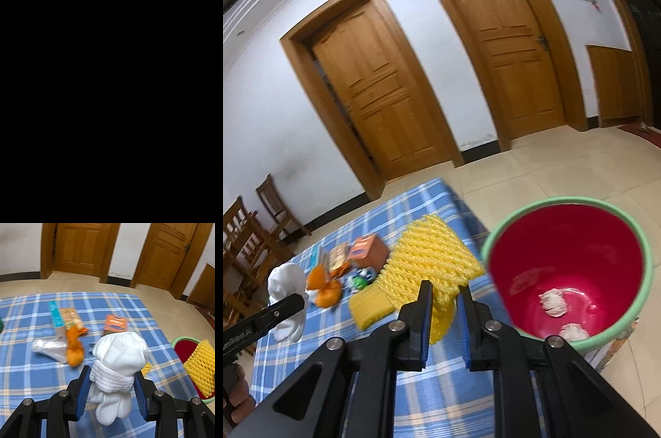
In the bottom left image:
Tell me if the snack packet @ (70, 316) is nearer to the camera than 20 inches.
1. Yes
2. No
1. Yes
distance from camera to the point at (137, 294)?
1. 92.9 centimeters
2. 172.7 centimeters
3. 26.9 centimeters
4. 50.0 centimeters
2. 172.7 centimeters
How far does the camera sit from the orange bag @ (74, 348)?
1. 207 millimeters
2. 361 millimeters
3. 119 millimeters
1. 207 millimeters
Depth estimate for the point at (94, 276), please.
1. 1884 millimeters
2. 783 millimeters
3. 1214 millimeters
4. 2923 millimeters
1. 1884 millimeters
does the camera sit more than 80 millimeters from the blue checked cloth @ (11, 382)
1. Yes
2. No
1. Yes
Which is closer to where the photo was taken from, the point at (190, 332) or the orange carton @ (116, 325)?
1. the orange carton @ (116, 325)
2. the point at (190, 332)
1. the orange carton @ (116, 325)
